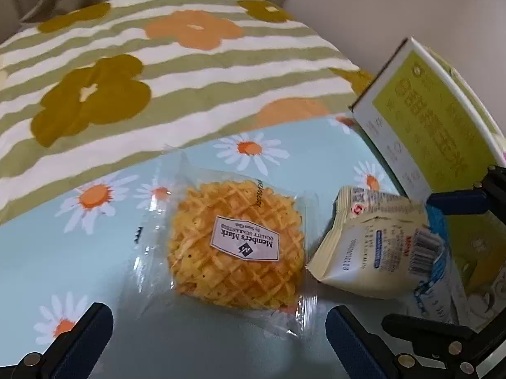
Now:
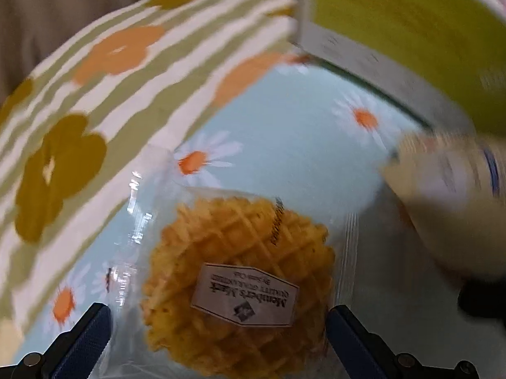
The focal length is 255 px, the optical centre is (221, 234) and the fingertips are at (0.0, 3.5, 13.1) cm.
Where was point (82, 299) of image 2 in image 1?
[120, 199]
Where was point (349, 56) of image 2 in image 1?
[383, 138]
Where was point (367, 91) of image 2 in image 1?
[382, 166]
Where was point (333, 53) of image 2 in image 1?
[374, 131]
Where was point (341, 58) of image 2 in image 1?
[376, 136]
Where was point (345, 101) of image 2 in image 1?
[365, 166]
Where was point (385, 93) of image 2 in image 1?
[393, 174]
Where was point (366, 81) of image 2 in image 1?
[385, 159]
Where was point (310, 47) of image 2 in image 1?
[359, 118]
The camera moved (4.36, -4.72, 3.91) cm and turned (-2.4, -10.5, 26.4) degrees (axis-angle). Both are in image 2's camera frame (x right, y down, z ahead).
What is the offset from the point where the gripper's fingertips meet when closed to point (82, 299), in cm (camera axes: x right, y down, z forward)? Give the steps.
Same point in image 1: (120, 199)
Lens distortion: too large to triangulate
Depth by eye: about 13.9 cm
Right of the camera: about -8.7 cm
Down from the camera: about 4.1 cm
From the fingertips = (right, down, depth) - fingertips = (-8.7, 4.1, 13.9) - (0.0, 3.5, 13.1) = (-8.7, 0.6, 0.8) cm
Would closing now pinch that exact spot? no
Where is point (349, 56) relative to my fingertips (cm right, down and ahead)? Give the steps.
Same point in image 1: (383, 138)
Lens distortion: large, but it mostly cancels out here
Without the rotation = (383, 138) rotated by (2.4, 10.5, -26.4) degrees = (385, 29)
Parallax in x = 385 - 349 = 36 px
Pixels from centre = 385 - 221 = 164 px
Depth = (focal length * move right - pixels from centre * move ahead) / parallax = (255 * 4.36 - 164 * 3.91) / 36 = (1111.8 - 641.24) / 36 = 470.56 / 36 = 13.1 cm
Right of the camera: about 9.2 cm
Down from the camera: about -12.7 cm
From the fingertips = (right, down, depth) - fingertips = (9.2, -12.7, 13.1) - (0.0, 3.5, 13.1) = (9.2, -16.2, 0.0) cm
Would closing now pinch that exact spot? no
